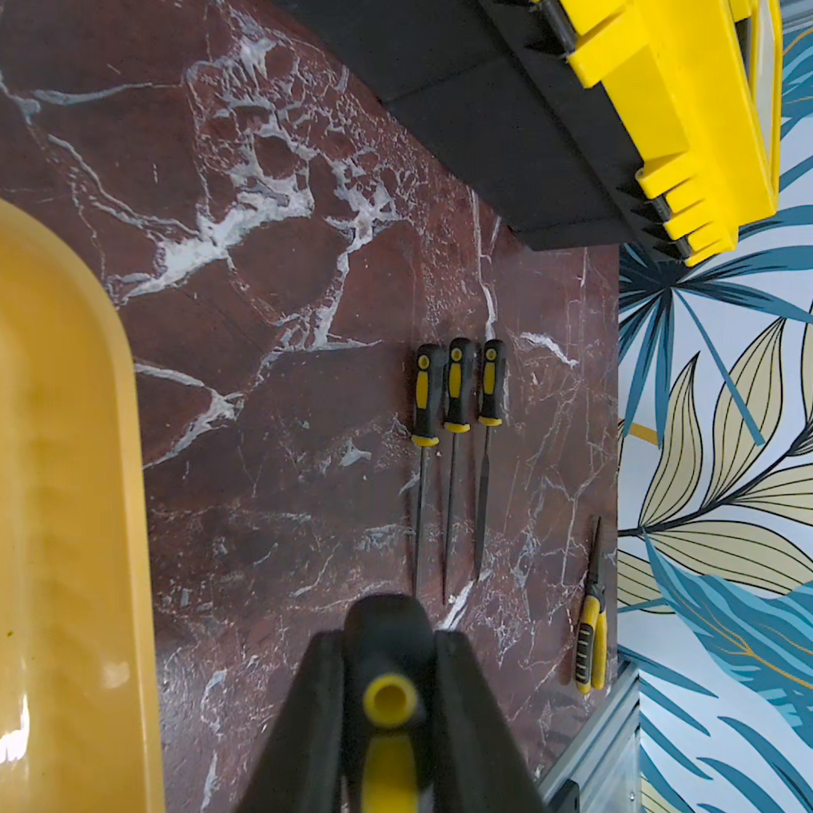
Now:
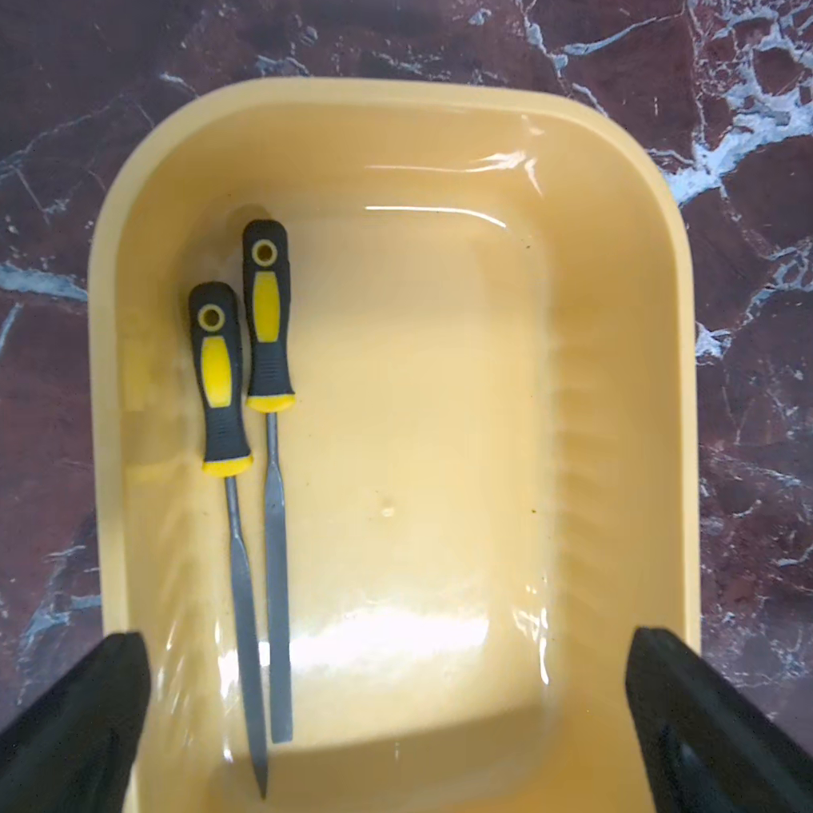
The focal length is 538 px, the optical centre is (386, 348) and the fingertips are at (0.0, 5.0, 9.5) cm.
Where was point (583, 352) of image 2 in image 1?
[51, 446]
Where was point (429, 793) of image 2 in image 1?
out of view
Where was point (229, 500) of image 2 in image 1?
out of view
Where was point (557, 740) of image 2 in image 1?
out of view
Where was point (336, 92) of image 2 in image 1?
out of view
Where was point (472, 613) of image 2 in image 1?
out of view
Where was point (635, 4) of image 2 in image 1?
[127, 64]
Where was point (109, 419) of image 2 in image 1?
out of view
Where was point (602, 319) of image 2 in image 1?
[67, 411]
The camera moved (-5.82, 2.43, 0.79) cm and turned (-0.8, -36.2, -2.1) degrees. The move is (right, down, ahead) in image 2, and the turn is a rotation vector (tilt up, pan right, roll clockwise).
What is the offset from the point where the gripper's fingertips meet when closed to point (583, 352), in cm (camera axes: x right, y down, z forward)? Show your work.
Match in image 1: (51, 446)
Lens distortion: small
With the camera's turn undone = (51, 446) rotated by (0.8, 36.2, 2.1) degrees = (424, 419)
Parallax in x = 424 - 583 = -159 px
Pixels from centre = 424 - 386 = 38 px
Depth = (focal length · move right - pixels from centre · move ahead) / parallax = (538 · (-5.82) - 38 · 0.79) / (-159) = (-3131.16 - 30.02) / (-159) = -3161.18 / (-159) = 19.9 cm
Right of the camera = (x - centre x) · depth / focal length = (583 - 386) · 19.9 / 538 = 7.3 cm
Down from the camera = (y - centre y) · depth / focal length = (352 - 348) · 19.9 / 538 = 0.1 cm
Offset = (right, down, depth) - fingertips = (7.3, 0.1, 19.9) - (0.0, 5.0, 9.5) = (7.3, -4.9, 10.4) cm
Between the fingers? no
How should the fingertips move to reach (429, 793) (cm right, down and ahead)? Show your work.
Match in image 1: out of view, so can't triangulate
Depth by eye ≈ 20.7 cm
Right of the camera ≈ 1.7 cm
Down from the camera ≈ 16.1 cm
Offset = (right, down, depth) - fingertips = (1.7, 16.1, 20.7) - (0.0, 5.0, 9.5) = (1.7, 11.1, 11.2) cm
Between the fingers? no
